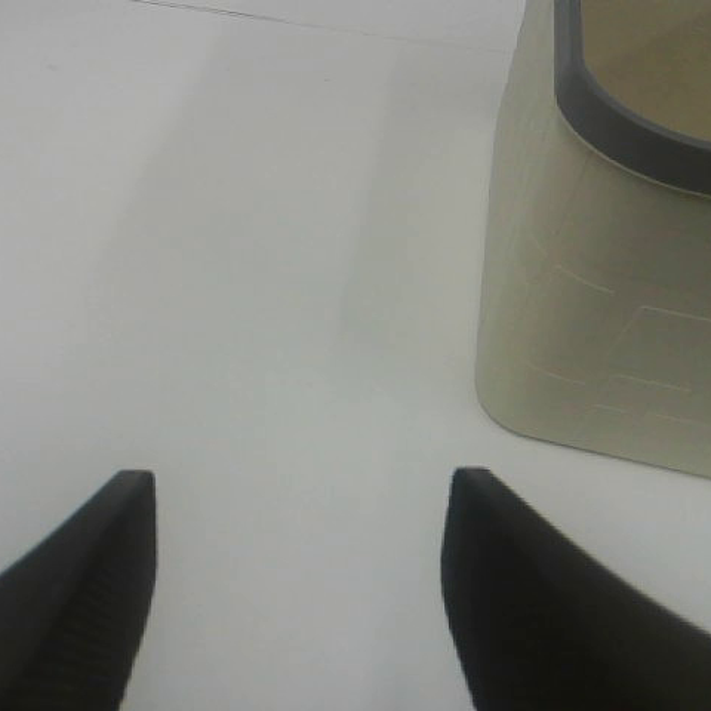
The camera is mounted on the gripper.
Distance from the fingertips to the beige bin at (627, 311): 25.0 cm.
